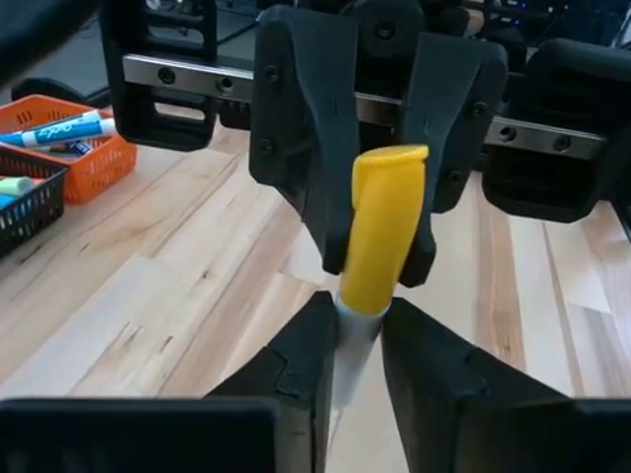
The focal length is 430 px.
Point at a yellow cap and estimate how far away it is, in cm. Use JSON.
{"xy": [389, 170], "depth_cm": 7.6}
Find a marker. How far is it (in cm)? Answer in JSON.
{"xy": [65, 132], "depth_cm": 45.2}
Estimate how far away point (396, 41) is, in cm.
13.9
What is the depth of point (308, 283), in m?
0.388
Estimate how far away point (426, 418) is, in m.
0.073
